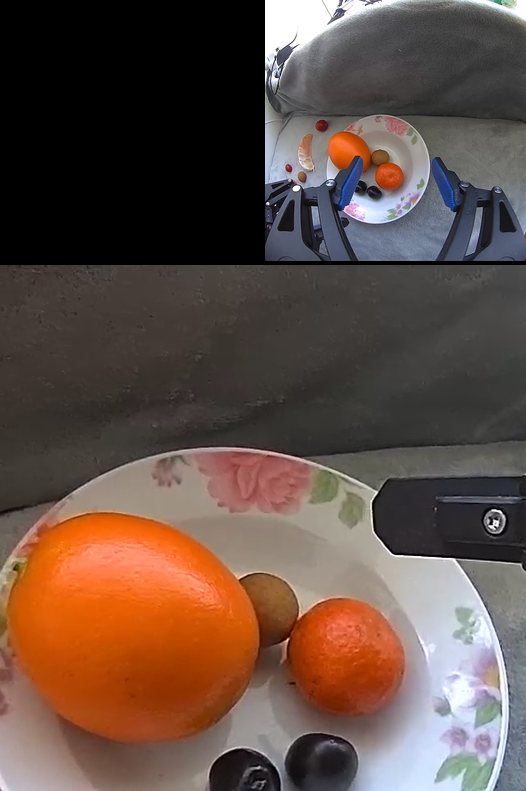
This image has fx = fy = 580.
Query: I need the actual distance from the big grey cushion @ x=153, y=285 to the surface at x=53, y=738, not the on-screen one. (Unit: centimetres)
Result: 15.2
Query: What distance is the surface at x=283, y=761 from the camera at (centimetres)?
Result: 17.9
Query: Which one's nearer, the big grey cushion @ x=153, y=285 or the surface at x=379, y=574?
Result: big grey cushion @ x=153, y=285
